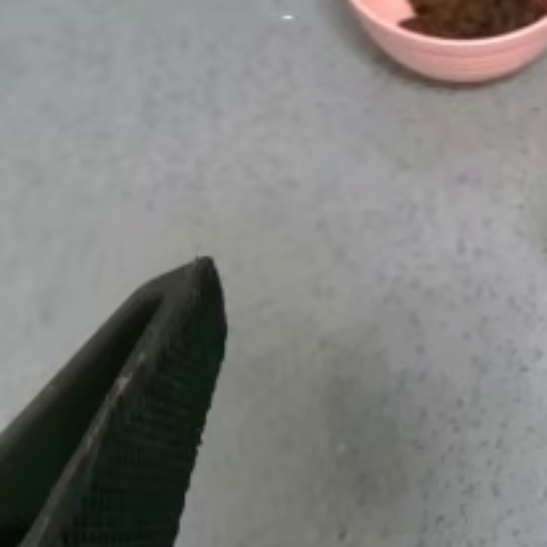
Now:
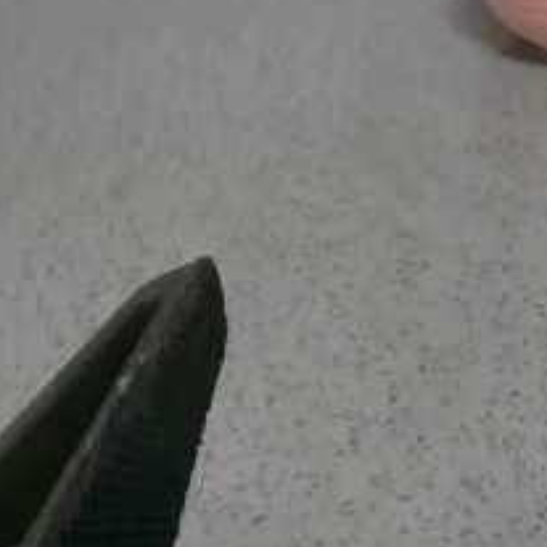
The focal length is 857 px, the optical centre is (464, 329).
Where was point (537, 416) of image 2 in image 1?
[461, 541]
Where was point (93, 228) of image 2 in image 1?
[39, 366]
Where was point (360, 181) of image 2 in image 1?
[276, 277]
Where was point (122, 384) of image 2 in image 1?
on the gripper
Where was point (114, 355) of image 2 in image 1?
on the gripper
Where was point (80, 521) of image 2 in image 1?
on the gripper
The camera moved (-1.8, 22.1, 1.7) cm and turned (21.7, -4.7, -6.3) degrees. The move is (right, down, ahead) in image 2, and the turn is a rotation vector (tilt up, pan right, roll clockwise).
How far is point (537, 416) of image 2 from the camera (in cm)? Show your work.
In image 1: (461, 541)
Lens distortion: small
Corrected for the turn = (461, 541) rotated by (-21.7, 4.7, 6.3) degrees = (490, 945)
Shift in y = 945 - 416 = 529 px
Pixels from centre = 945 - 329 = 616 px
Depth = (focal length * move down - pixels from centre * move ahead) / shift = (857 * 22.1 - 616 * 1.7) / 529 = (18939.7 - 1047.2) / 529 = 17892.5 / 529 = 33.8 cm
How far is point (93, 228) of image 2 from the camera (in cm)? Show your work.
In image 1: (39, 366)
Lens distortion: small
Corrected for the turn = (39, 366) rotated by (-21.7, 4.7, 6.3) degrees = (74, 657)
Shift in y = 657 - 228 = 429 px
Pixels from centre = 657 - 329 = 328 px
Depth = (focal length * move down - pixels from centre * move ahead) / shift = (857 * 22.1 - 328 * 1.7) / 429 = (18939.7 - 557.6) / 429 = 18382.1 / 429 = 42.8 cm
